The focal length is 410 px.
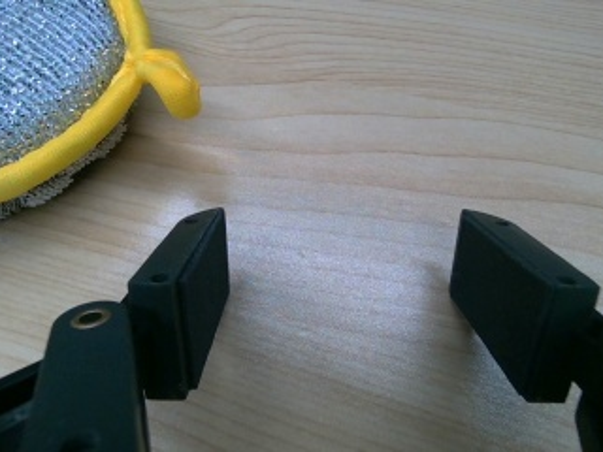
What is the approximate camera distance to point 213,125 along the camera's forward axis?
13.8cm

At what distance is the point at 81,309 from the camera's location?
6.5 cm

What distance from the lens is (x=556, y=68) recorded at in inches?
5.90

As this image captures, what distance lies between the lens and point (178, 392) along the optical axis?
2.74 inches

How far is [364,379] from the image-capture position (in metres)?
0.101

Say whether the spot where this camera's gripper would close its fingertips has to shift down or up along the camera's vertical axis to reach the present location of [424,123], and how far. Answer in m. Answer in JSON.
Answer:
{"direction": "up", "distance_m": 0.041}

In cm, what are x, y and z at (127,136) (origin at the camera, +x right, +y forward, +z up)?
(-5.8, 13.7, 3.0)

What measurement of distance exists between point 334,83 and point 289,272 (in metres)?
0.073

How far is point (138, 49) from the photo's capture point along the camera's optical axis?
0.387 feet

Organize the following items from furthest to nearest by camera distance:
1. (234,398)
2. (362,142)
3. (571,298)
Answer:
1. (362,142)
2. (234,398)
3. (571,298)

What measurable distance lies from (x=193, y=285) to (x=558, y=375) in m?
0.064

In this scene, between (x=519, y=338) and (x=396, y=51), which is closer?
(x=519, y=338)

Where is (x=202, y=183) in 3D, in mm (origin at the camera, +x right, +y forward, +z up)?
(-31, 128, 13)

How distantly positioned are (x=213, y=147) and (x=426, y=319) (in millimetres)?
84

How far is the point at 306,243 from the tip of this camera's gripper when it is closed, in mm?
11

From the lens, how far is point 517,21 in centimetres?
16.2

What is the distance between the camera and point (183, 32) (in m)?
0.160

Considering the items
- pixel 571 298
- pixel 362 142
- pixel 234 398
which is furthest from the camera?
pixel 362 142

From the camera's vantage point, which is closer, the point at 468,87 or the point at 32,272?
the point at 32,272

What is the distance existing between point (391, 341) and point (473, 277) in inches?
1.20

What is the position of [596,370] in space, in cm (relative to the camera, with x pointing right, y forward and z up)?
(4.6, 6.3, -2.2)

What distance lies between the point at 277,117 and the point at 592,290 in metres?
0.104

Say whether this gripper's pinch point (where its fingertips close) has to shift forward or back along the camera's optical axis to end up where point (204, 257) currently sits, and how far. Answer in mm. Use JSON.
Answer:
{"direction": "back", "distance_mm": 34}

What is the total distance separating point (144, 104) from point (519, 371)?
13.5cm

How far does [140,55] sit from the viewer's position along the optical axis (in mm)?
112

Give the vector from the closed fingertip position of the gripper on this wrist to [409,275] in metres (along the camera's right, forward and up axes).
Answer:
(0.020, 0.001, -0.007)
